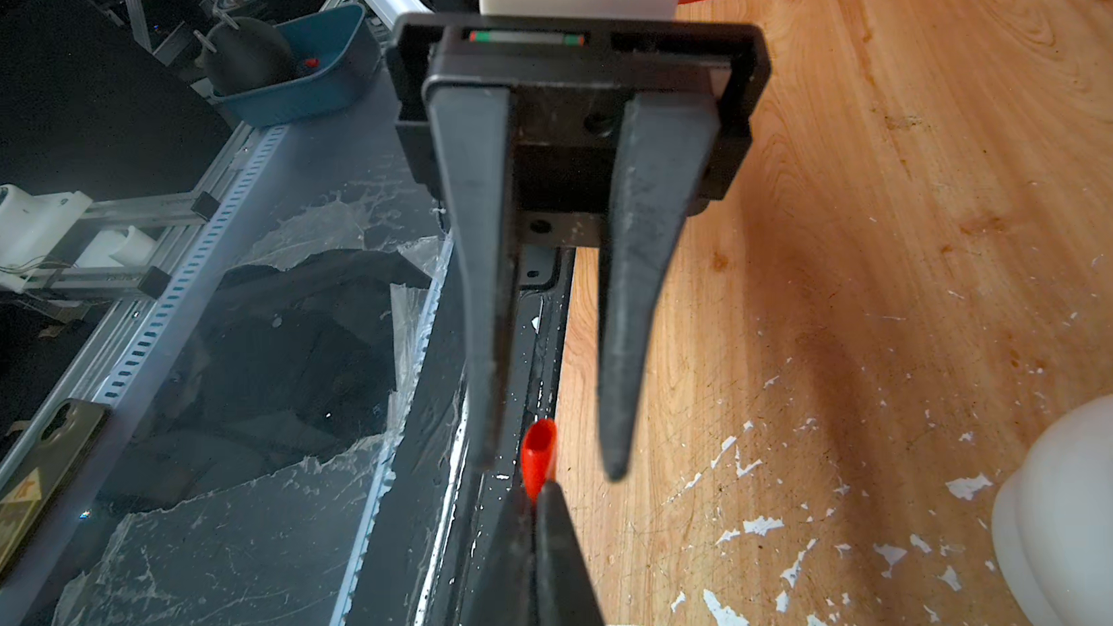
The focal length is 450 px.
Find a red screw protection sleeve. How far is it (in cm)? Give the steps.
Position in the image: (539, 449)
Endpoints: (536, 501), (541, 419)
Size in pixels = √((541 - 536)² + (501 - 419)²) = 82 px
Actual size ≈ 1.7 cm
Distance from the camera = focal length × actual size / size in pixels = 450 × 1.7 / 82 = 9.3 cm
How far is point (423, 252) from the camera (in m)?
0.446
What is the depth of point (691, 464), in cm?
28.1
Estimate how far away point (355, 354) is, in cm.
40.4
